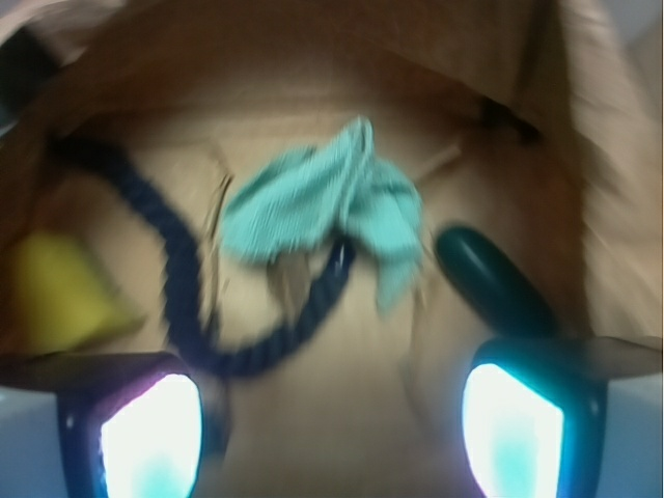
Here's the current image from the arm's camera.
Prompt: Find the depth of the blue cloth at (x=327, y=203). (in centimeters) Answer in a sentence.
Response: Measured from the camera, the blue cloth at (x=327, y=203) is 14.9 cm away.

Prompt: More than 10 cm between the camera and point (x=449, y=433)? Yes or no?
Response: Yes

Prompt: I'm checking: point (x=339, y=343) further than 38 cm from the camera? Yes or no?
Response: No

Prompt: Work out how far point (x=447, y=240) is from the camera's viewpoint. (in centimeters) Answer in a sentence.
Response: The distance from the camera to point (x=447, y=240) is 17.1 cm.

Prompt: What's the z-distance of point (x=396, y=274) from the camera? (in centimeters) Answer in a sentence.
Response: The estimated depth of point (x=396, y=274) from the camera is 16.4 cm.

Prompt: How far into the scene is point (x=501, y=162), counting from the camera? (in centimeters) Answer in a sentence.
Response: Judging by eye, point (x=501, y=162) is 18.1 cm from the camera.

